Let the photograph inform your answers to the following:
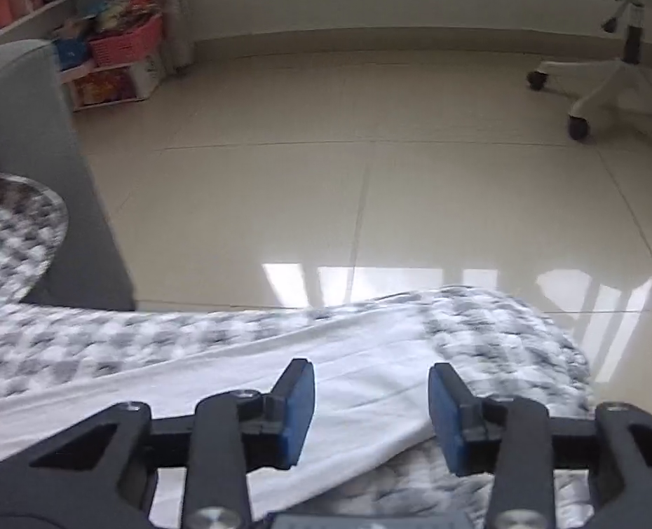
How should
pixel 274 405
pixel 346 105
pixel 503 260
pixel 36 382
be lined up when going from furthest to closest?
pixel 346 105 → pixel 503 260 → pixel 36 382 → pixel 274 405

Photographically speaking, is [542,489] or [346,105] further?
[346,105]

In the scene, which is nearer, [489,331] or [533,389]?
[533,389]

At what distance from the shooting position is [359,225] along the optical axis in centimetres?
106.6

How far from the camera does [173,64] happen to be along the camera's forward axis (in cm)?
187.3

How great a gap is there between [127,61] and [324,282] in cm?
124.1

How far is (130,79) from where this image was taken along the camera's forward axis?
1.713m

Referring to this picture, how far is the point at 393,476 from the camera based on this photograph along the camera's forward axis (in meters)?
0.235

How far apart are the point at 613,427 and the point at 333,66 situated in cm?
185.0

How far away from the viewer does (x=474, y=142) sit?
1.275 meters

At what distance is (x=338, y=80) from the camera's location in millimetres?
1669

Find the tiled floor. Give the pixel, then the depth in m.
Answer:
[435, 201], 1.102 m

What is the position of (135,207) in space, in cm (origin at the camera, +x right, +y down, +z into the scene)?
(-47.0, -13.6, 122.1)

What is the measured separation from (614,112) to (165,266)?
1326mm

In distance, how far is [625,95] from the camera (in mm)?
1347

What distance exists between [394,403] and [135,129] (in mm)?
1555

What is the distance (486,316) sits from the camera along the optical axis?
33.1 centimetres

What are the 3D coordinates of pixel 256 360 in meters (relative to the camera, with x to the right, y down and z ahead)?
(-0.041, 0.056, 0.299)
